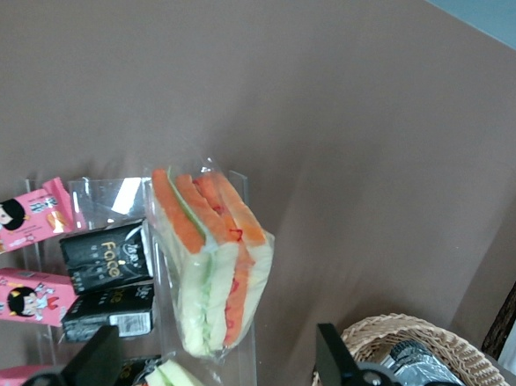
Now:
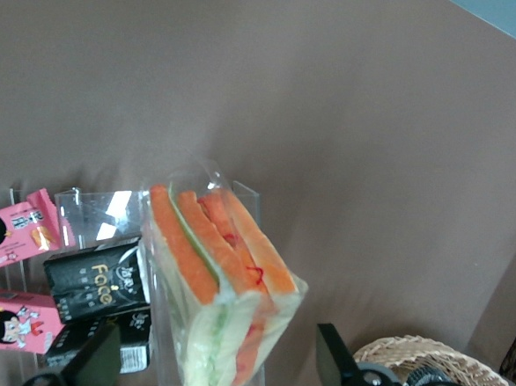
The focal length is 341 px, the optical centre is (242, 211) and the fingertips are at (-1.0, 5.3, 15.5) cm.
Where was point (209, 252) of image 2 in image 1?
[199, 218]
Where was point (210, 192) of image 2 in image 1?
[202, 174]
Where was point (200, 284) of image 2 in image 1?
[190, 240]
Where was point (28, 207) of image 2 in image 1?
[44, 193]
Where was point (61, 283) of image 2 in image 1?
[74, 258]
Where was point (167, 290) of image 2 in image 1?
[166, 253]
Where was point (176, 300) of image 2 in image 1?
[173, 258]
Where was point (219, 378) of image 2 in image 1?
[211, 331]
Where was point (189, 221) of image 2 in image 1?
[184, 196]
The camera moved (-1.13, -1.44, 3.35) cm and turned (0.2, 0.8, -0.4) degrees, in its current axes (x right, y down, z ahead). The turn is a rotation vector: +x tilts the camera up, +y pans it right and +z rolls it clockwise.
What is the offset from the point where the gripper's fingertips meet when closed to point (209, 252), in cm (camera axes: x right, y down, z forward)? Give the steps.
In image 1: (199, 218)
Lens distortion: small
Corrected for the turn = (199, 218) rotated by (-0.2, -0.8, 0.4) degrees = (194, 219)
Shift in y = 219 − 252 = -33 px
Pixels from centre = 219 − 211 = 8 px
Depth = (focal length × move down − pixels from centre × move ahead) / shift = (341 × (-1.44) − 8 × 3.35) / (-33) = (-491.04 − 26.8) / (-33) = -517.84 / (-33) = 15.7 cm
Right of the camera = (x − centre x) × depth / focal length = (209 − 242) × 15.7 / 341 = -1.5 cm
Down from the camera = (y − centre y) × depth / focal length = (252 − 211) × 15.7 / 341 = 1.9 cm
Offset = (right, down, depth) − fingertips = (-1.5, 1.9, 15.7) − (-1.0, 5.3, 15.5) = (-0.5, -3.4, 0.2) cm
Would closing now pinch that exact spot? no
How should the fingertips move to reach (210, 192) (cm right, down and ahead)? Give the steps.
In image 1: (202, 174)
Lens distortion: small
Corrected for the turn = (202, 174) rotated by (-0.2, -0.8, 0.4) degrees = (197, 175)
Shift in y = 175 − 192 = -17 px
Pixels from centre = 175 − 211 = -36 px
Depth = (focal length × move down − pixels from centre × move ahead) / shift = (341 × (-1.44) − (-36) × 3.35) / (-17) = (-491.04 − (-120.6)) / (-17) = -370.44 / (-17) = 21.8 cm
Right of the camera = (x − centre x) × depth / focal length = (210 − 242) × 21.8 / 341 = -2.0 cm
Down from the camera = (y − centre y) × depth / focal length = (192 − 211) × 21.8 / 341 = -1.2 cm
Offset = (right, down, depth) − fingertips = (-2.0, -1.2, 21.8) − (-1.0, 5.3, 15.5) = (-1.0, -6.5, 6.3) cm
Would closing now pinch that exact spot? no
